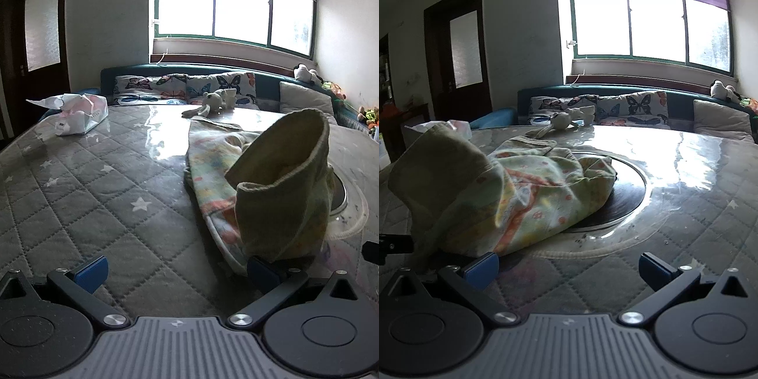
From the lens, the quilted table cover at (74, 203) is about 23.5 centimeters away.
Point (5, 133) has a depth from the camera of 177.6 centimeters.
The camera sees point (200, 215) at a depth of 23.3 centimeters.
The camera is separated from point (205, 113) by 48.9 centimeters.
The camera sees point (235, 274) at a depth of 17.4 centimeters.
Point (335, 56) lies at roughly 176.6 centimeters from the camera.
The range from the camera to point (161, 88) is 159.3 centimeters.
